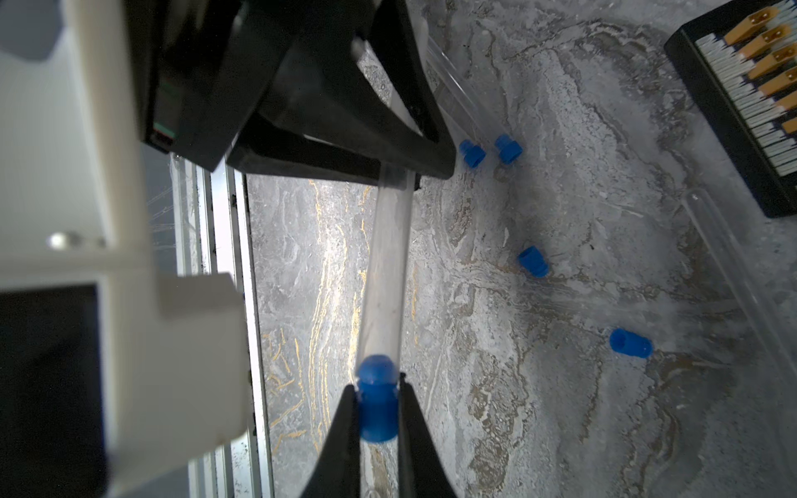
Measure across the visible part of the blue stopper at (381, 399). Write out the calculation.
Real size: about 1.2 cm
Edge pixels: (358, 399), (398, 399)
Size in pixels = 398 - 358 = 40 px
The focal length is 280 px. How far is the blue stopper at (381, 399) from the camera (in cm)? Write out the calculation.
Distance = focal length * real size / size in pixels = 280 * 1.2 / 40 = 8.4 cm
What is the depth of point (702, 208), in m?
0.204
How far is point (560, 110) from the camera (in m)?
0.234
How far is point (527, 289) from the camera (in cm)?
22.6
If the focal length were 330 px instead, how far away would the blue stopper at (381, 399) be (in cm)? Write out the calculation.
Distance = focal length * real size / size in pixels = 330 * 1.2 / 40 = 9.9 cm
